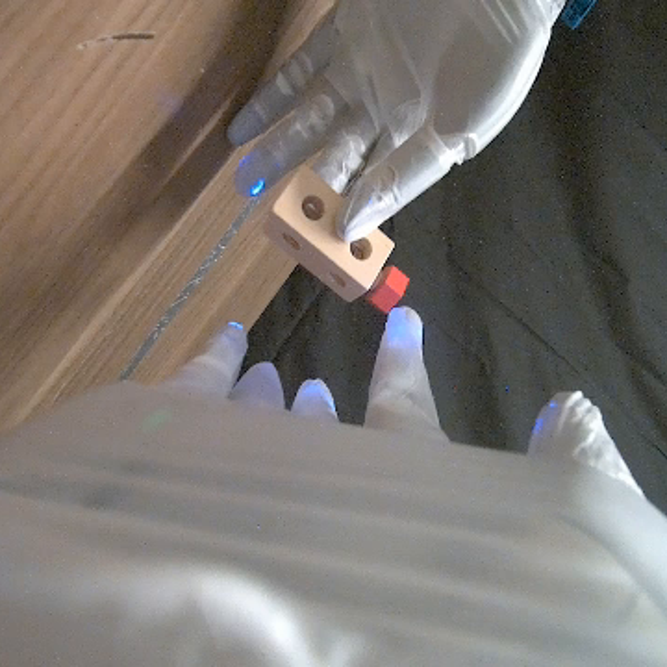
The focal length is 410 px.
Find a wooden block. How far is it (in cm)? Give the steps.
Pixel: (343, 262)
Edge pixels: (281, 197), (377, 275)
Span in pixels = sqrt((377 - 281)^2 + (275 - 197)^2) = 124 px
Physical span: about 5.8 cm
Distance = focal length * physical span / span in pixels = 410 * 5.8 / 124 = 19.2 cm
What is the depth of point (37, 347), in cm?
23.8
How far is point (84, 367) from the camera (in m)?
0.292
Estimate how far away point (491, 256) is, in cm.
67.5
